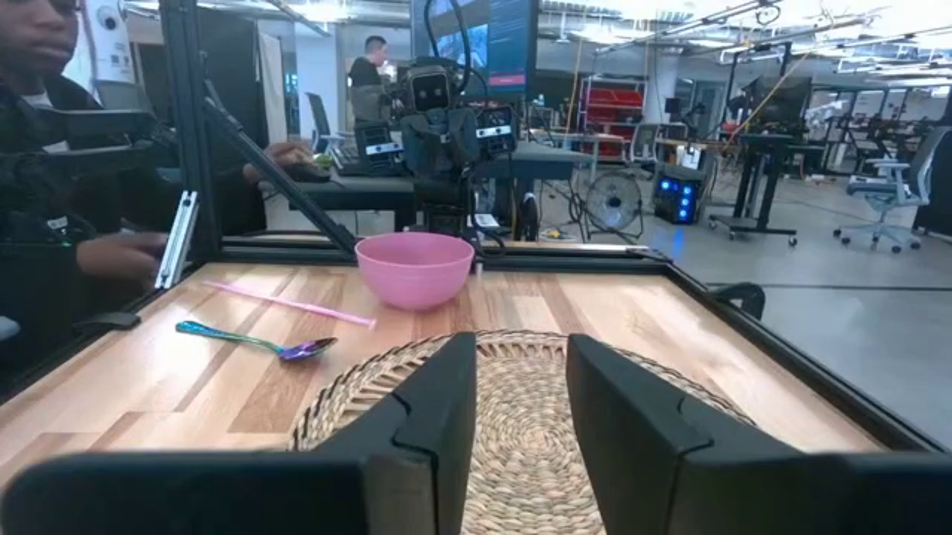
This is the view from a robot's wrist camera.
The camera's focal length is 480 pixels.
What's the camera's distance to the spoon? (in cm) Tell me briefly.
Roughly 48.4 cm.
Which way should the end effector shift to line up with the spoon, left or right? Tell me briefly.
The answer is left.
